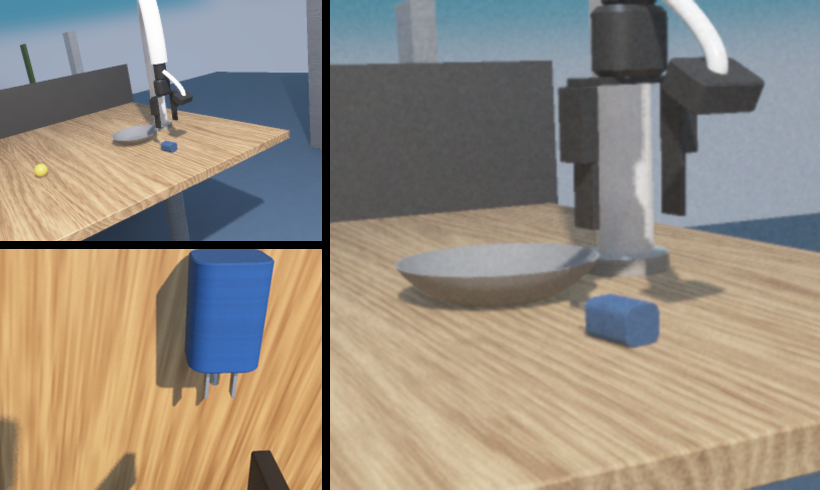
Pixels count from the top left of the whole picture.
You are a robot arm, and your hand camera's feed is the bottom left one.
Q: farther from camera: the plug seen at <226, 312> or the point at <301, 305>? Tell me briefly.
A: It's the point at <301, 305>.
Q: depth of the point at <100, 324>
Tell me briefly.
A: About 7.0 in.
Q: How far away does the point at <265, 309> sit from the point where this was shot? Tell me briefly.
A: Around 5.9 in.
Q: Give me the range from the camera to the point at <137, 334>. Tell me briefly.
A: Looks like 7.2 in.
